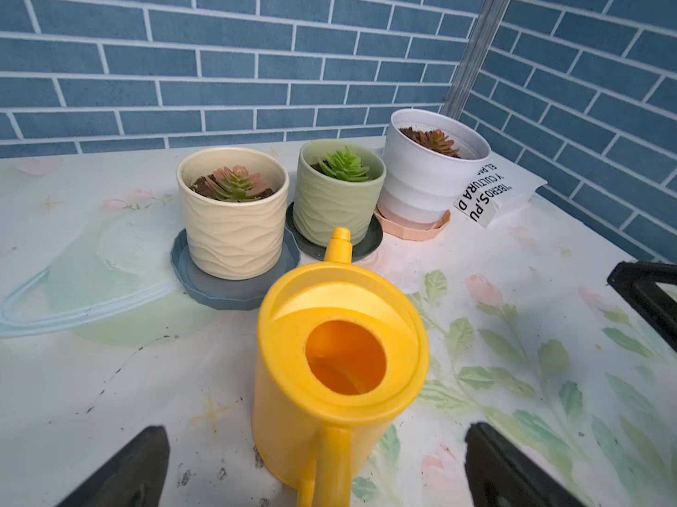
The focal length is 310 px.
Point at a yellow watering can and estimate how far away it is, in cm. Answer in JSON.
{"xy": [321, 324], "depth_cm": 16.9}
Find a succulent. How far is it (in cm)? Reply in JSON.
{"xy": [433, 136], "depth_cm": 40.4}
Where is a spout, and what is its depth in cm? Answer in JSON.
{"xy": [340, 246], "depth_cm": 22.7}
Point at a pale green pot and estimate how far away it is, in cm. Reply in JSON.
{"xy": [333, 202], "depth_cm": 33.3}
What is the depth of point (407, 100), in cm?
72.1
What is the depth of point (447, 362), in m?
0.307
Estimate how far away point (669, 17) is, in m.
0.454
